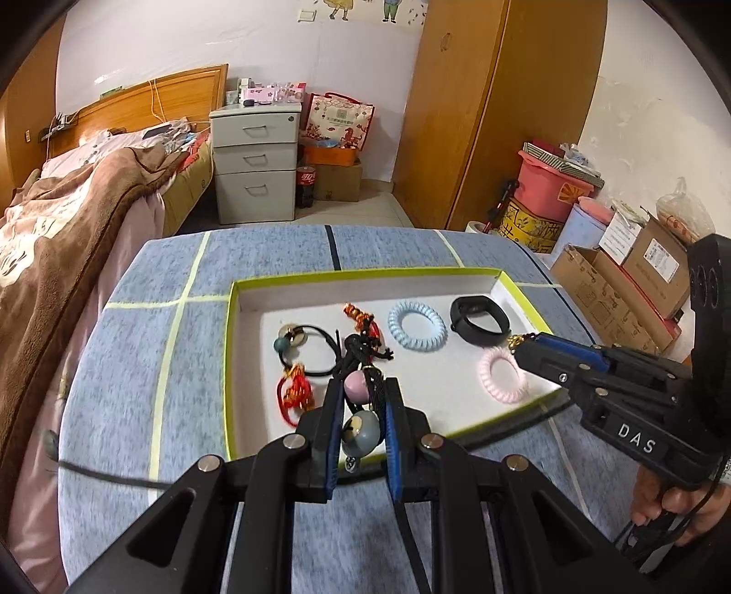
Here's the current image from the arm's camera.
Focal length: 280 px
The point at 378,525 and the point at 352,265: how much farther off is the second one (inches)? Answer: 6.5 inches
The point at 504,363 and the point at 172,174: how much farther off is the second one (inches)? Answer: 19.9 inches
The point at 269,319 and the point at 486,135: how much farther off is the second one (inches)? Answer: 22.0 inches
